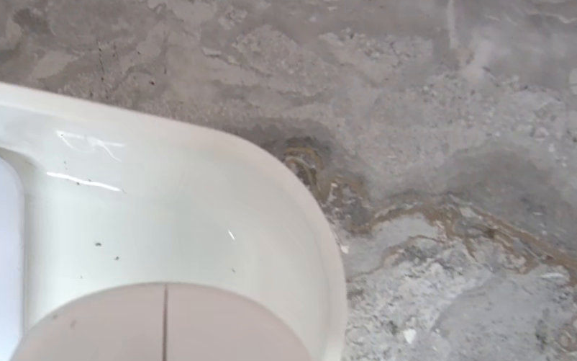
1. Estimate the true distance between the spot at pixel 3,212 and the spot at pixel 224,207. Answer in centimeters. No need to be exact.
9cm
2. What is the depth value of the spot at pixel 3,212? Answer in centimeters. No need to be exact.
16cm
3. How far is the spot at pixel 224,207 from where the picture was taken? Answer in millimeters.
200mm
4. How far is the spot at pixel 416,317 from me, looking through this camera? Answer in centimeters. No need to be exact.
23cm
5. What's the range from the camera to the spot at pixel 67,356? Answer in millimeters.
66mm
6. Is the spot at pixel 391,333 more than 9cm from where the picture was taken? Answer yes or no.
yes
